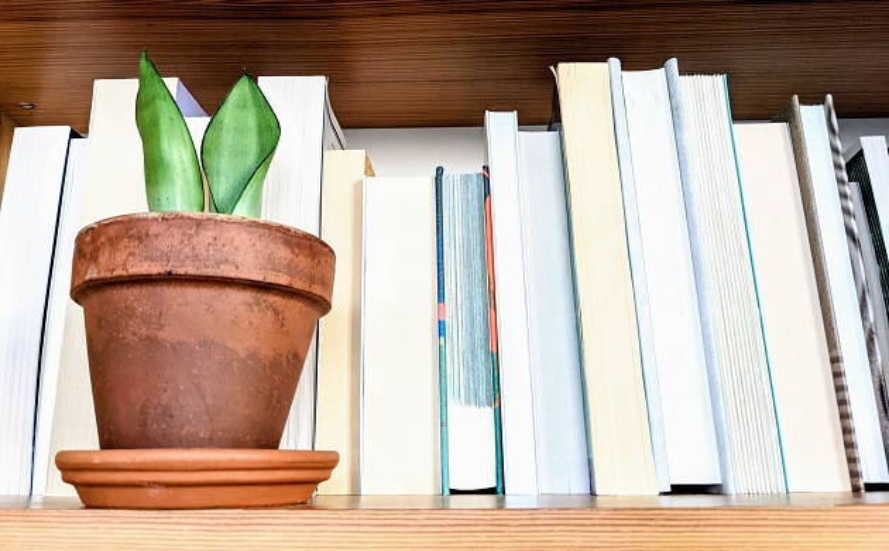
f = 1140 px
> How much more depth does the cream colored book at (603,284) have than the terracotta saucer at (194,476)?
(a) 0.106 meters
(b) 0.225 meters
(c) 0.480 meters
a
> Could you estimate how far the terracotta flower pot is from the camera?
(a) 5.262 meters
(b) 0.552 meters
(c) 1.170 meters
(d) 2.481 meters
b
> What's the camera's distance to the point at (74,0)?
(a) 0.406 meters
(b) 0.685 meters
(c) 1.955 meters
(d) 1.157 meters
b
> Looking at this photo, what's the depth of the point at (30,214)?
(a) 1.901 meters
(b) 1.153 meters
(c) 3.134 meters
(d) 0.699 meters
d
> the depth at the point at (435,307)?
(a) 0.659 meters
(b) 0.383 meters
a
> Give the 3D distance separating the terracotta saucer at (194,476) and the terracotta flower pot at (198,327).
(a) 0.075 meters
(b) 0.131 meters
a
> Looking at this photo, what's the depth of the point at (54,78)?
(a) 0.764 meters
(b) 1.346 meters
a
